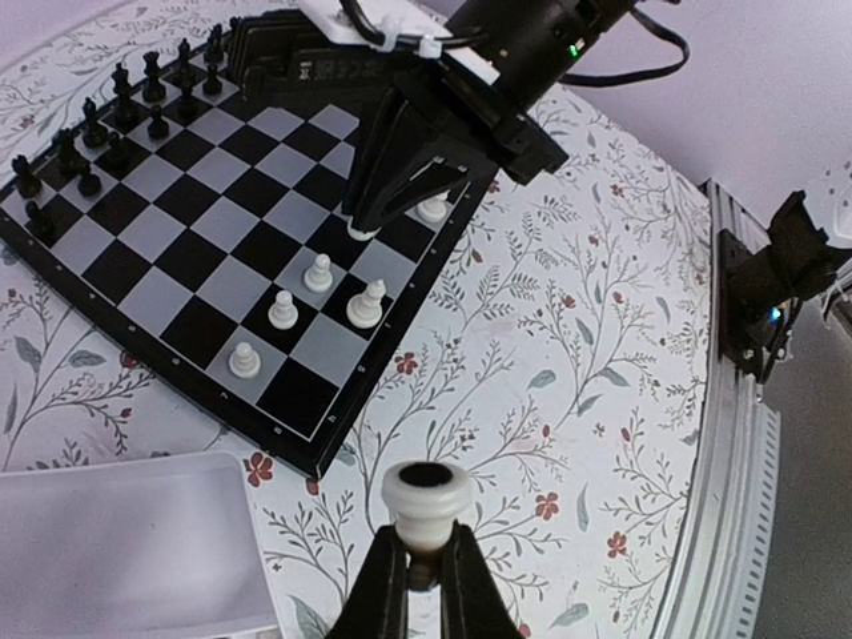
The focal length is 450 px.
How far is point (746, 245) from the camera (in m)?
0.501
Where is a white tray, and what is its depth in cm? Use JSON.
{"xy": [128, 549], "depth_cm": 16.7}
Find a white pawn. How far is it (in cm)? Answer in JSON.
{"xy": [365, 312], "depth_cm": 24.4}
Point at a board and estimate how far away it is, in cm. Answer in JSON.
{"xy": [176, 260], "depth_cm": 22.9}
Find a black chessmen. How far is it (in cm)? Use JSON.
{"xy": [96, 132], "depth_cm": 23.6}
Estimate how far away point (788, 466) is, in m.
0.343
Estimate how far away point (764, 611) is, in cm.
25.8
